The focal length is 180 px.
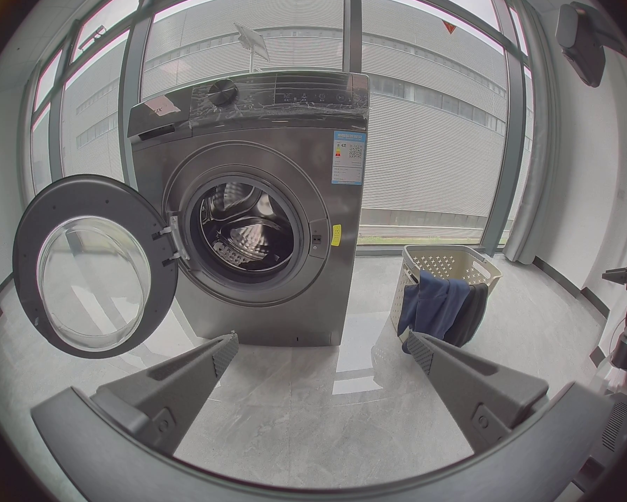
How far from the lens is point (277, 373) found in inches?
22.63

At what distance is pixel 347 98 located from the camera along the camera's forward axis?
283 mm

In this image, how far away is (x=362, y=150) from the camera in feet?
1.12

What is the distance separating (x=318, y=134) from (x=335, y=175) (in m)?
0.09

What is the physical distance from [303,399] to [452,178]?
1.64 m

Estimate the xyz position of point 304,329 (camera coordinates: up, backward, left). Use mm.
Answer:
(-271, -605, 32)

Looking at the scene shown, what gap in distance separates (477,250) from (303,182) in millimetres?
1875

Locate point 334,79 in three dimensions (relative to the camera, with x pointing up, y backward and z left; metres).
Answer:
(0.336, -0.269, -0.038)

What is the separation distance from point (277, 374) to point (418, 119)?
1591mm

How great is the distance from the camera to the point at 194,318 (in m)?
0.59

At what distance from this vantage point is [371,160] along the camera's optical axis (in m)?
1.07

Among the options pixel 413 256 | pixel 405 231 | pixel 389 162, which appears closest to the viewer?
pixel 413 256

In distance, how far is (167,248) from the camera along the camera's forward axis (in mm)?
401

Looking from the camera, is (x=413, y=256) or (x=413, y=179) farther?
(x=413, y=179)

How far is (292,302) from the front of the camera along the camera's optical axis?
21.23 inches

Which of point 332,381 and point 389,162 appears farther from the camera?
point 389,162

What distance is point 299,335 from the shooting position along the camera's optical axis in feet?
2.04
